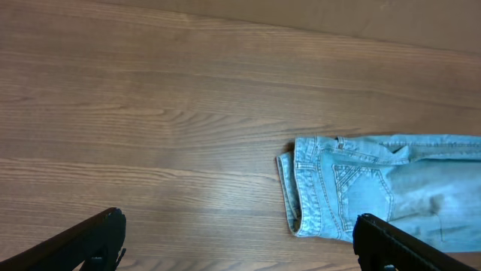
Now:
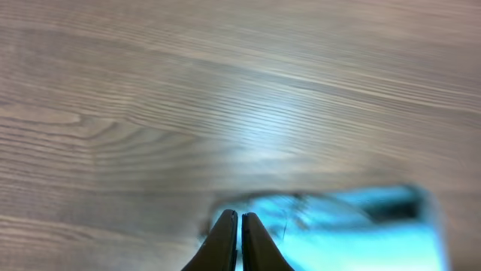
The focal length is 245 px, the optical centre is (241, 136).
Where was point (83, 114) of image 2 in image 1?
[165, 109]
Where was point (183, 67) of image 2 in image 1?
[214, 82]
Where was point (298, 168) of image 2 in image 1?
[284, 127]
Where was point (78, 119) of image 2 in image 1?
[162, 111]
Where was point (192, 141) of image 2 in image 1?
[224, 117]
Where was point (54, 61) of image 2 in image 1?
[149, 85]
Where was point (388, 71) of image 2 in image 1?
[320, 74]
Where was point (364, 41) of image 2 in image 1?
[304, 62]
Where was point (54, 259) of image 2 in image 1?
[153, 189]
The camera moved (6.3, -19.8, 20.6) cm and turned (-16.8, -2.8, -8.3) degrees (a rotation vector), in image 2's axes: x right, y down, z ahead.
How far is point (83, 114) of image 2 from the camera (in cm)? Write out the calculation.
Same point in image 1: (165, 109)
Lens distortion: small
Without the rotation = (165, 109) rotated by (16.8, 2.8, 8.3) degrees = (182, 22)
Parallax in x = 182 - 83 = 99 px
Pixels from centre = 182 - 241 = -59 px
Depth = (focal length * move right - pixels from centre * move ahead) / parallax = (245 * 6.3 - (-59) * 20.6) / 99 = (1543.5 - (-1215.4)) / 99 = 2758.9 / 99 = 27.9 cm
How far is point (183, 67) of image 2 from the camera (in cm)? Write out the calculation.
Same point in image 1: (214, 82)
Lens distortion: small
Without the rotation = (214, 82) rotated by (16.8, 2.8, 8.3) degrees = (238, -3)
Parallax in y = -3 - 67 = -70 px
Pixels from centre = -3 - 136 = -139 px
Depth = (focal length * move down - pixels from centre * move ahead) / parallax = (245 * (-19.8) - (-139) * 20.6) / (-70) = (-4851 - (-2863.4)) / (-70) = -1987.6 / (-70) = 28.4 cm
